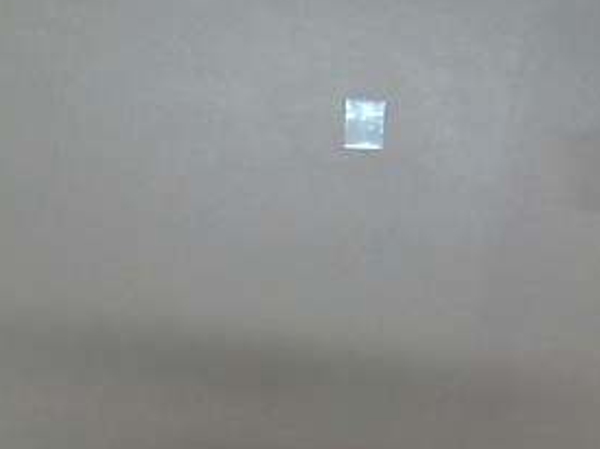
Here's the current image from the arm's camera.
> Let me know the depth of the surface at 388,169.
53.8 cm
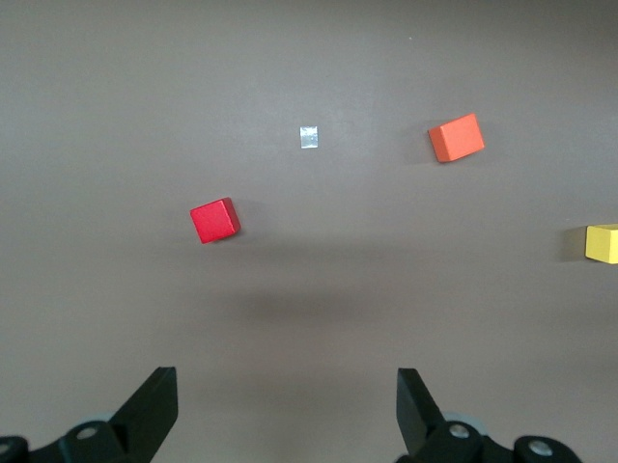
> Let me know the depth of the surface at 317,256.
56.6 cm
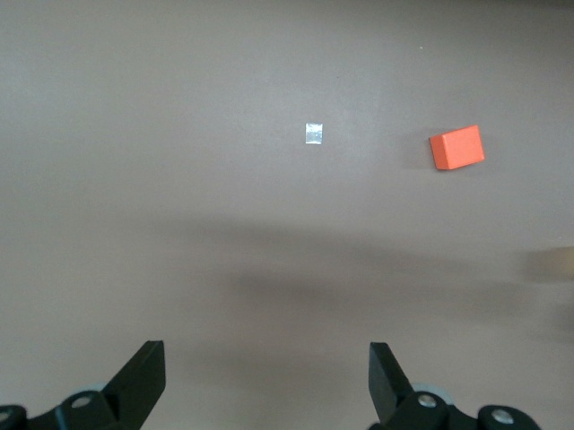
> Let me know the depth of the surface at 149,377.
13.4 cm
